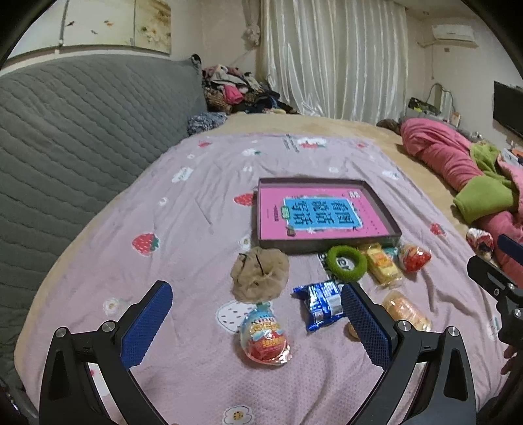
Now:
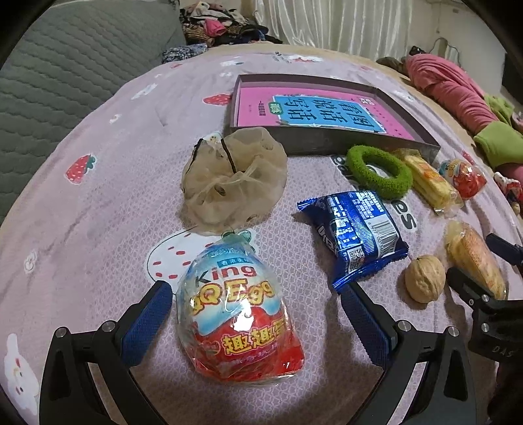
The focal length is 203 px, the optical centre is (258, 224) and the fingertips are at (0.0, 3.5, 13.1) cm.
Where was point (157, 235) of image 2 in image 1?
[221, 302]
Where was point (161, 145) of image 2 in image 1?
[211, 240]
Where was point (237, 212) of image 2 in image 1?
[263, 293]
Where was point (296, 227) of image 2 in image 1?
[292, 300]
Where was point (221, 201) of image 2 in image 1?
[255, 287]
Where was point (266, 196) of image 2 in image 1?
[278, 285]
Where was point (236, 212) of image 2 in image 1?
[262, 293]
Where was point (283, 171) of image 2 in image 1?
[287, 273]
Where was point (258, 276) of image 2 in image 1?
[275, 321]
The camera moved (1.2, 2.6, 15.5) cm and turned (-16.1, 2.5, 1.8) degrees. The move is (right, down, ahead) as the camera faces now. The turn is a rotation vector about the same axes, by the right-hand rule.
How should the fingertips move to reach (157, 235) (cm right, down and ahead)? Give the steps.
Match in image 1: (221, 302)
Lens distortion: too large to triangulate
Depth by eye ≈ 13.9 cm
Right of the camera ≈ -7.6 cm
Down from the camera ≈ 0.9 cm
From the fingertips = (right, down, depth) − fingertips = (-7.6, 0.9, 13.9) − (0.0, 3.5, 13.1) = (-7.6, -2.6, 0.8) cm
Between the fingers? no
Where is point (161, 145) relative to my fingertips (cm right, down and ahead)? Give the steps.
Match in image 1: (211, 240)
Lens distortion: too large to triangulate
Depth by eye ≈ 21.2 cm
Right of the camera ≈ -11.7 cm
Down from the camera ≈ -9.6 cm
From the fingertips = (right, down, depth) − fingertips = (-11.7, -9.6, 21.2) − (0.0, 3.5, 13.1) = (-11.7, -13.1, 8.1) cm
Between the fingers? no
